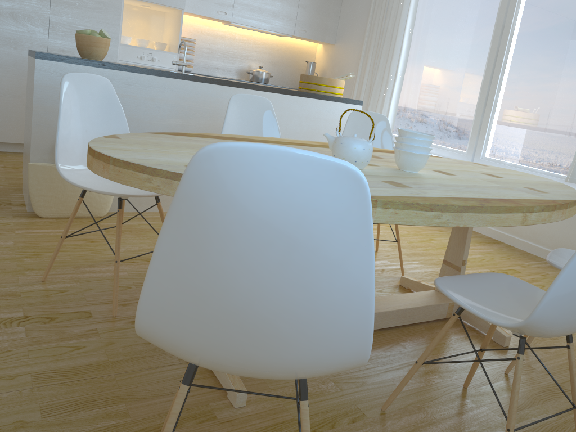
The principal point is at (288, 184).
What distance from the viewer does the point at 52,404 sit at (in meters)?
1.42

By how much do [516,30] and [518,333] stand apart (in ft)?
11.6

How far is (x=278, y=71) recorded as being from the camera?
628 cm

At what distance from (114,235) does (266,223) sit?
2.31 metres

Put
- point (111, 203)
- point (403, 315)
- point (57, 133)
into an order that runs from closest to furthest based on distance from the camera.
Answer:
point (57, 133) → point (403, 315) → point (111, 203)

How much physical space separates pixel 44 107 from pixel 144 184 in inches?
77.4

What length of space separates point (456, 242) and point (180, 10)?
3781 millimetres

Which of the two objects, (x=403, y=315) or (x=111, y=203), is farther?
(x=111, y=203)

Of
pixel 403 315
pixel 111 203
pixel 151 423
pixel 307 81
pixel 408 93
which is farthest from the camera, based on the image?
pixel 408 93

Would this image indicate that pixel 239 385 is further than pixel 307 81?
No

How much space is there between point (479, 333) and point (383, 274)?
0.69 meters

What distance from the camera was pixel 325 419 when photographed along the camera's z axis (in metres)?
1.54

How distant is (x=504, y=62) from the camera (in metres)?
4.22

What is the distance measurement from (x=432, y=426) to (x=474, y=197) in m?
0.74

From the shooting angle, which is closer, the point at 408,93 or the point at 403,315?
the point at 403,315

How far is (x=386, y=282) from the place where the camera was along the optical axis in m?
2.78

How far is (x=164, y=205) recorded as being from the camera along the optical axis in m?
3.43

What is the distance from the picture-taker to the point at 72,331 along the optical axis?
1805 mm

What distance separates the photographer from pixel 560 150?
12.5ft

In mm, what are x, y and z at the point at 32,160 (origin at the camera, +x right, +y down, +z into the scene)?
(-1513, -145, 2947)

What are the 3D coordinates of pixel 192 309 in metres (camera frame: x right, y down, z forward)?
(-0.16, 0.21, 0.84)

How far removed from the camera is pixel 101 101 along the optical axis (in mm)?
2257

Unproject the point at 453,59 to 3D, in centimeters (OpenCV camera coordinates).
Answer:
(156, -118, 471)
